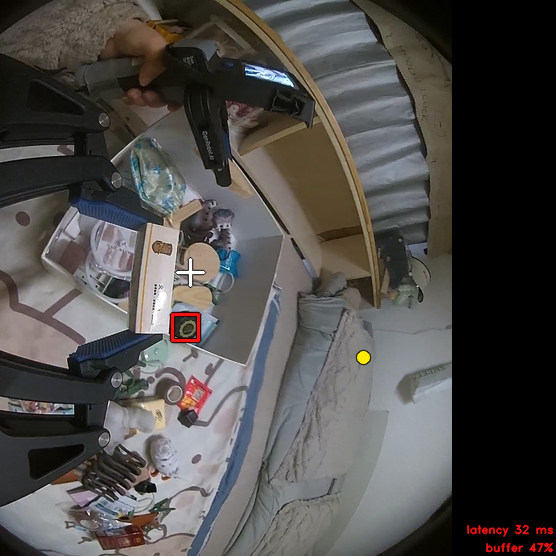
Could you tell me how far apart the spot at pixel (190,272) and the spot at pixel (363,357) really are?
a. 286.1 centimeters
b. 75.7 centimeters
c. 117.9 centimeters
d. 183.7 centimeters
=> b
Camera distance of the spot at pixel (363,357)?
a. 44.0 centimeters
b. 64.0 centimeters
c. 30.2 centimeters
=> b
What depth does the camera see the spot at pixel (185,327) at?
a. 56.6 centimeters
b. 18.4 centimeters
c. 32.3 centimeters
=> c
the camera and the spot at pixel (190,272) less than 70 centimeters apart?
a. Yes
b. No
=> a
